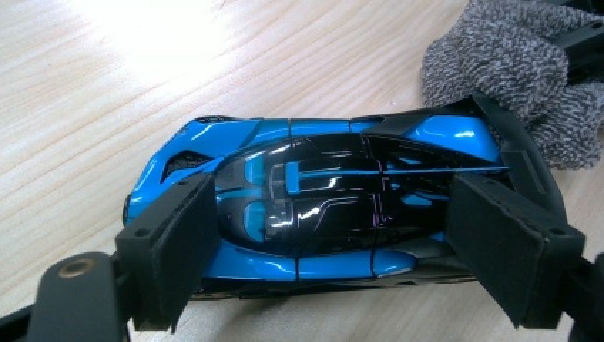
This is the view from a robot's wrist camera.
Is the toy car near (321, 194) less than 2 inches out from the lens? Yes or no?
no
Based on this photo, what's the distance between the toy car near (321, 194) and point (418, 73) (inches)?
The toy car near (321, 194) and point (418, 73) are 4.5 inches apart.
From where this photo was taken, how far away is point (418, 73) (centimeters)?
Point (418, 73) appears at a camera distance of 17.1 centimeters.
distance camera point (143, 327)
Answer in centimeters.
Measured from the camera, point (143, 327) is 6.4 centimeters away.
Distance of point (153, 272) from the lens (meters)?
The estimated depth of point (153, 272) from the camera is 0.060 meters.
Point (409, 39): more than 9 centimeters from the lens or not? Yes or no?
yes
